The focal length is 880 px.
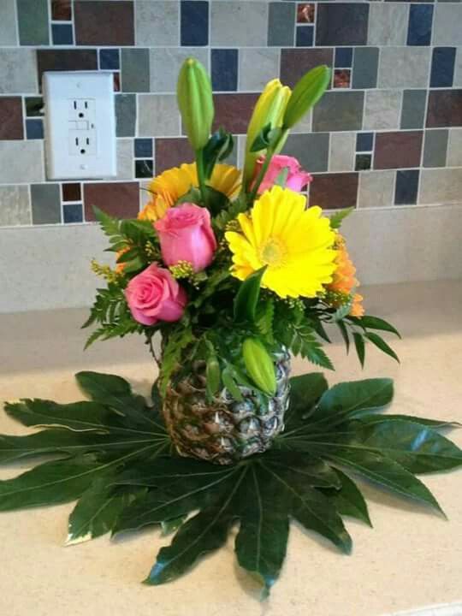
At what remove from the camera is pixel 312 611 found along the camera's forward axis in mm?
614

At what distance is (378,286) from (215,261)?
25.2 inches

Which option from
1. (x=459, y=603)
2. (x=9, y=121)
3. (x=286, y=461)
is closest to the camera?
(x=459, y=603)

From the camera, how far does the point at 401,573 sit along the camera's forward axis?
0.65 metres

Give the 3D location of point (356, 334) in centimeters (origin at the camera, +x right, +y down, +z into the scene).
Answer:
(11, 2, 80)

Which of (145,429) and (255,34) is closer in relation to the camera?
(145,429)

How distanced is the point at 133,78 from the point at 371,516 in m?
0.64

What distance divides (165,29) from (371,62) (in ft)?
0.94

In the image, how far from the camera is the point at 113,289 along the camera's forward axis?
29.1 inches

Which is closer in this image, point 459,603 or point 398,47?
point 459,603

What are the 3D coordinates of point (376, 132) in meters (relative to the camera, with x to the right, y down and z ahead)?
(0.20, -0.24, 1.22)

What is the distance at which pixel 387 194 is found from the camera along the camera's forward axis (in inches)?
49.5

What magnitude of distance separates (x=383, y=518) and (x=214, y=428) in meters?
0.16

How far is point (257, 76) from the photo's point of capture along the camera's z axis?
1145 millimetres

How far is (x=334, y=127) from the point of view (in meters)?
1.20

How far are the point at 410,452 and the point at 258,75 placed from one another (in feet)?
1.89

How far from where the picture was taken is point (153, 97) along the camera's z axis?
3.67 feet

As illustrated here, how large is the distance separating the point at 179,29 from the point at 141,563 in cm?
70

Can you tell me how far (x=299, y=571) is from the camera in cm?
65

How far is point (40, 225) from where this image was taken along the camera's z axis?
1132 millimetres

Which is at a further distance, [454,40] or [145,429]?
[454,40]

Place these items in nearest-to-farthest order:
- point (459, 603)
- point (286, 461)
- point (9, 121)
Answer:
1. point (459, 603)
2. point (286, 461)
3. point (9, 121)

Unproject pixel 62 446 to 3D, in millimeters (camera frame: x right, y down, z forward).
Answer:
(-153, 125, 796)
